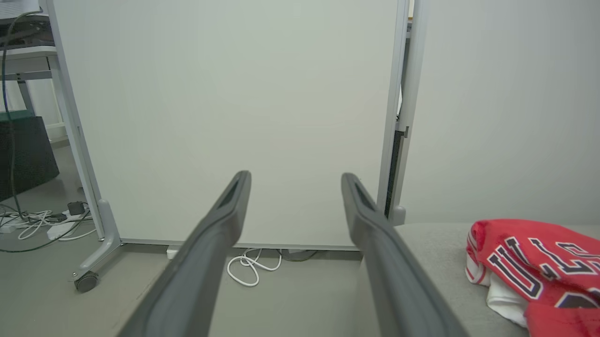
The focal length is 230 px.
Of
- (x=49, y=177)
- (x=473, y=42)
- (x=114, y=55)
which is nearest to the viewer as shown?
(x=473, y=42)

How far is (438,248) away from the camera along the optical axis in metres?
0.378

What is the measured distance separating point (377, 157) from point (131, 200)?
2.775 ft

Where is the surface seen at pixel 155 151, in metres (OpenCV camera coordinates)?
(-0.456, -0.052, 0.732)

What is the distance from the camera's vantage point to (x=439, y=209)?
740 millimetres

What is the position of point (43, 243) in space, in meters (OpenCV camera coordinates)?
(-1.110, 0.331, 0.941)

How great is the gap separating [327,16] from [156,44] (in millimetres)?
473

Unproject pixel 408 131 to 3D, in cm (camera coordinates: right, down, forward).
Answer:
(32.0, -10.4, 66.0)

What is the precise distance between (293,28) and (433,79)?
39.9 cm

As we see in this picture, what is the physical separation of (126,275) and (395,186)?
3.185ft

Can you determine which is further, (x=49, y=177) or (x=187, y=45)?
(x=49, y=177)

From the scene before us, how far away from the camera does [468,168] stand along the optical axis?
68.4cm

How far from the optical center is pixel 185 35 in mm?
610

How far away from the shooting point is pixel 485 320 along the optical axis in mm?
250

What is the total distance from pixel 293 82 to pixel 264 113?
12.0cm

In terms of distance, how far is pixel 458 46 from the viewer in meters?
0.573

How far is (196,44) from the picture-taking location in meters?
0.617

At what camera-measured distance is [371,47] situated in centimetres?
59.3

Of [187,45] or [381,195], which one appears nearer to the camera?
[187,45]

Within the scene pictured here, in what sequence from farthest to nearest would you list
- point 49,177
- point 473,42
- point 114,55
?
point 49,177 > point 114,55 > point 473,42

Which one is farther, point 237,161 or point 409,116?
point 237,161

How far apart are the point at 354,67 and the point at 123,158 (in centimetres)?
78.0

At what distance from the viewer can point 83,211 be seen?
45.54 inches
